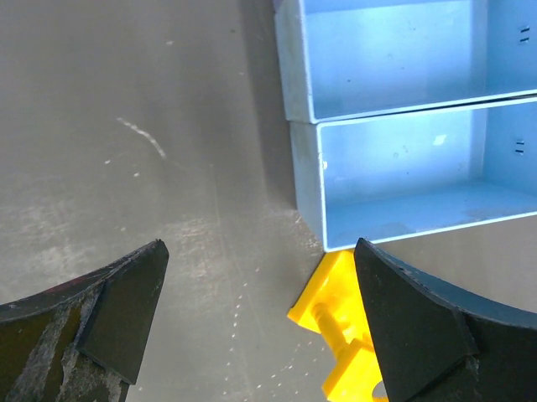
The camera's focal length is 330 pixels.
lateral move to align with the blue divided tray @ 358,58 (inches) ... right by 3
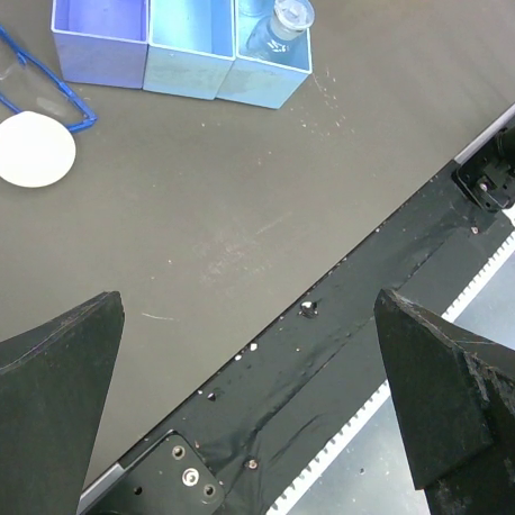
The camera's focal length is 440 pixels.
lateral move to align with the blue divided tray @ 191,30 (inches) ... left by 2
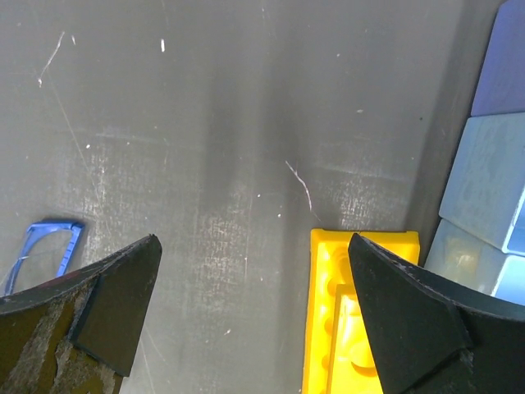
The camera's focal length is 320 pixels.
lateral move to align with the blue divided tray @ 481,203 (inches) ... right by 5
